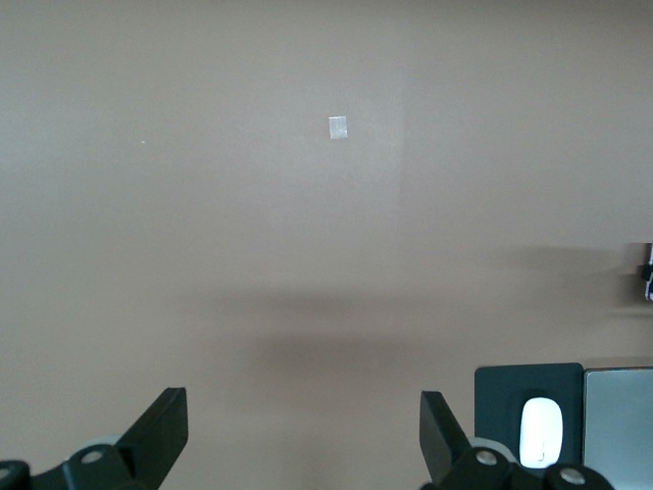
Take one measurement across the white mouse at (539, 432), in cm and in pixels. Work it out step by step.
Actual size ≈ 6.1 cm
Opposite edges: (520, 431), (562, 434)
Size in pixels = √((562 − 520)² + (434 − 431)²) = 42 px
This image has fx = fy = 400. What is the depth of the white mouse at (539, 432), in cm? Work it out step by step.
Depth = focal length × actual size ÷ size in pixels = 400 × 6.1 ÷ 42 = 58.1 cm
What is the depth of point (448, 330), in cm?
58.4
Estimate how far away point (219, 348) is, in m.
0.593
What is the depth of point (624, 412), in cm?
58.1
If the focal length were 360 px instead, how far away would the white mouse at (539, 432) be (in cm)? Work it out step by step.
Depth = focal length × actual size ÷ size in pixels = 360 × 6.1 ÷ 42 = 52.3 cm
